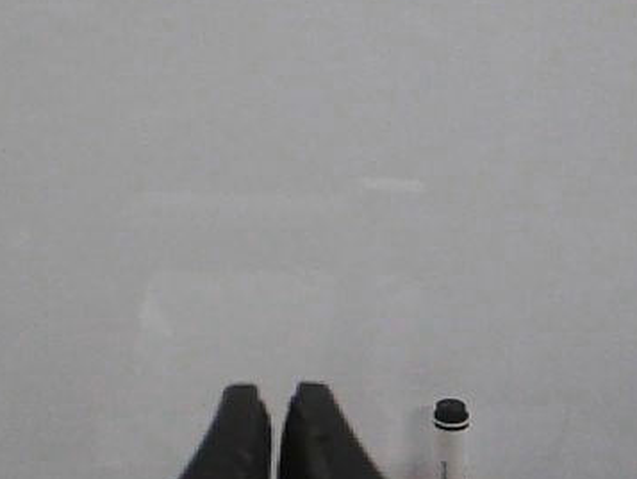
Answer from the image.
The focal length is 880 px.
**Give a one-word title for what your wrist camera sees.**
Whiteboard

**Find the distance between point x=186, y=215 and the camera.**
around 349 millimetres

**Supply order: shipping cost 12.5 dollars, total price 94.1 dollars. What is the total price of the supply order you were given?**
94.1 dollars

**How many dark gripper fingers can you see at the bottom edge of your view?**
Two fingers

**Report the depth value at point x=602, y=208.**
around 401 millimetres

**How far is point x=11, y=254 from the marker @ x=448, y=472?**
around 206 millimetres

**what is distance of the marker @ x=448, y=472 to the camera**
around 392 millimetres

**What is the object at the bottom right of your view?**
It looks like a marker with a white body and a black end.

